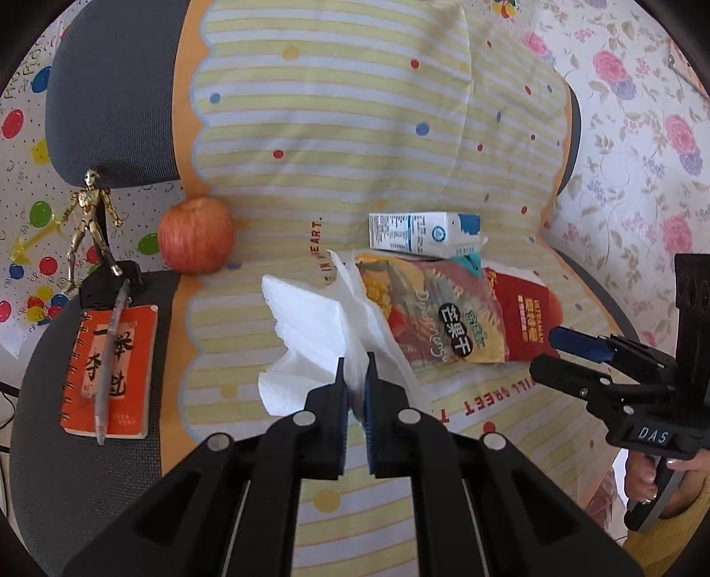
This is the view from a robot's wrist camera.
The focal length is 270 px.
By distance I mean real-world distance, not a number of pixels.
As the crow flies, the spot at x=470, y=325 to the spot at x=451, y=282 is 1.5 in.
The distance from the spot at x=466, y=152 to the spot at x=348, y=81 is 6.5 in.
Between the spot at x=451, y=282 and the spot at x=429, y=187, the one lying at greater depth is the spot at x=429, y=187.
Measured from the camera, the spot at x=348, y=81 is 7.1 in away.
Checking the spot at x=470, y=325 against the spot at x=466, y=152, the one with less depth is the spot at x=470, y=325.
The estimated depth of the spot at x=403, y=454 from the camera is 2.7 in.
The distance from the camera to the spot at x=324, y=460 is 2.5 in.
